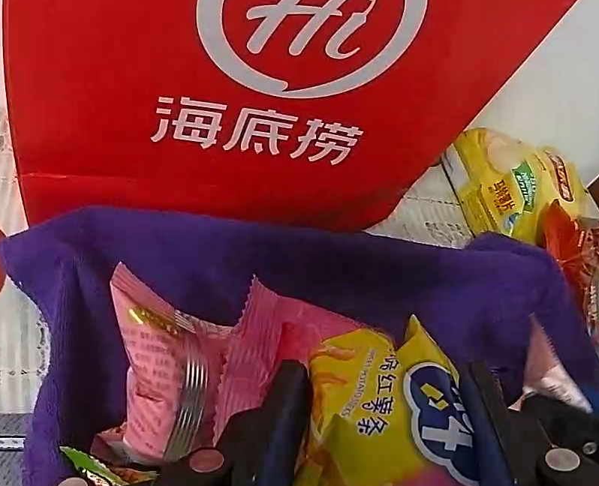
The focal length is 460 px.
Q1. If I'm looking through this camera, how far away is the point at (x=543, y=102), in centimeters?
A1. Around 41.1 cm.

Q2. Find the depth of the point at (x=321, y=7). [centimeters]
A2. Around 14.9 cm.

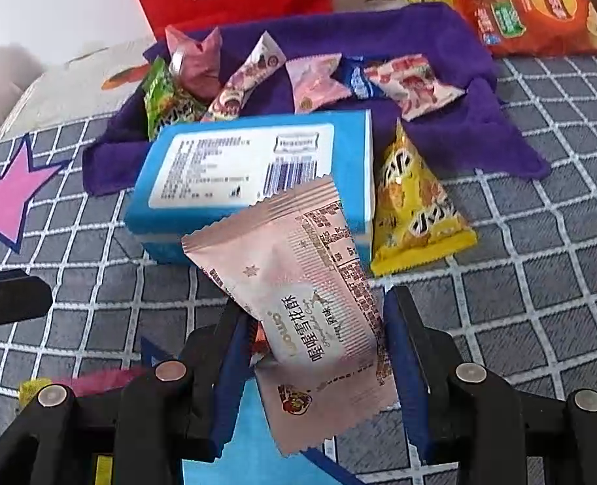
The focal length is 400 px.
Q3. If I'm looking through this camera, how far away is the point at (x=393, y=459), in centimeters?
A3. Around 18.3 cm.

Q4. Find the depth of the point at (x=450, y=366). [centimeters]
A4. Around 8.2 cm.

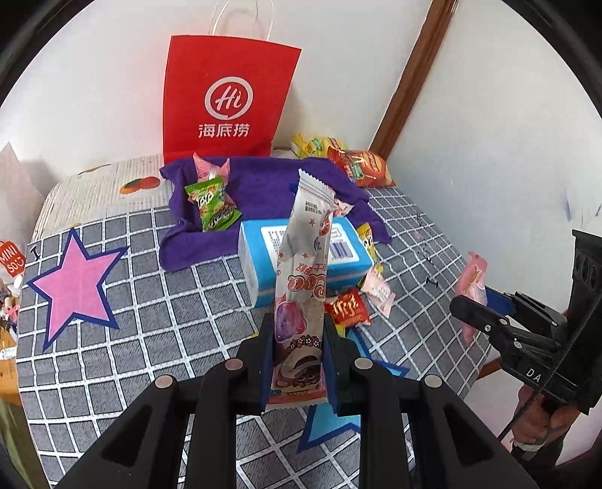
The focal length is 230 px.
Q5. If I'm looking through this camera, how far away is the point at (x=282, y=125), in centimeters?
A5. Around 53.5 cm.

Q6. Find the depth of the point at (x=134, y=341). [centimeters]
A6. Around 19.0 cm.

